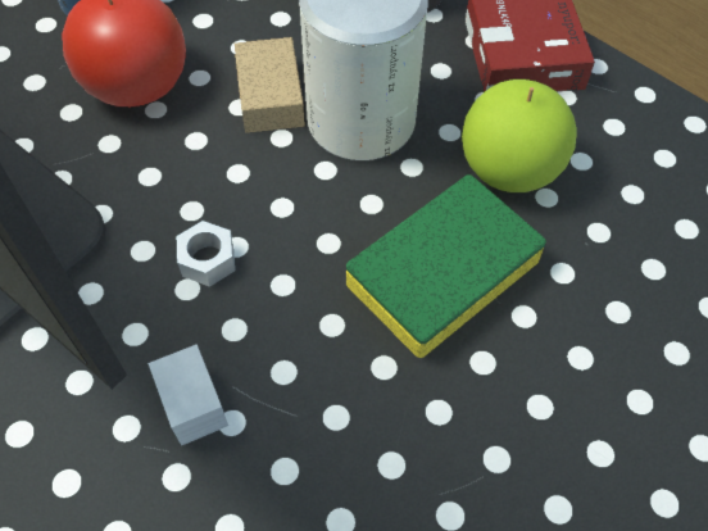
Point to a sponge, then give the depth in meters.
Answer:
(444,264), 0.470 meters

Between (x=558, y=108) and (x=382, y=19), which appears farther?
(x=558, y=108)

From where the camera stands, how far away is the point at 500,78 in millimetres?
554

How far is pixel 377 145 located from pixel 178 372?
197 millimetres

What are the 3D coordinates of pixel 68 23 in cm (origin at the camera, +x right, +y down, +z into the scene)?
(-18.1, -15.3, 51.8)

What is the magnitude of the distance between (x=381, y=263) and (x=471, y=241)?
0.183 feet

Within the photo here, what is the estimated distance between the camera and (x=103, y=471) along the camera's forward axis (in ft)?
1.41

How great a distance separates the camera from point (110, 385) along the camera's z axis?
1.022 ft

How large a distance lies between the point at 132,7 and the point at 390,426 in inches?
12.02

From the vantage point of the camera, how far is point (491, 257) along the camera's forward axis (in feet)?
1.55

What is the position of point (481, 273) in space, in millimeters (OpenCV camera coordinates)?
(74, 5, 467)

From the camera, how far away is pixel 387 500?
0.42m

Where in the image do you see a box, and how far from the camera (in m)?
(268, 85), 0.543 m

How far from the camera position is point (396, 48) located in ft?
1.50

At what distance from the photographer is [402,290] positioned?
46.1 centimetres

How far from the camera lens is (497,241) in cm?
47.8

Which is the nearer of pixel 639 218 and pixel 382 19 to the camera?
pixel 382 19

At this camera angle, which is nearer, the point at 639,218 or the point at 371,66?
the point at 371,66

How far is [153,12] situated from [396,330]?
0.838ft

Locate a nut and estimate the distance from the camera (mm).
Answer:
(199, 241), 497 mm
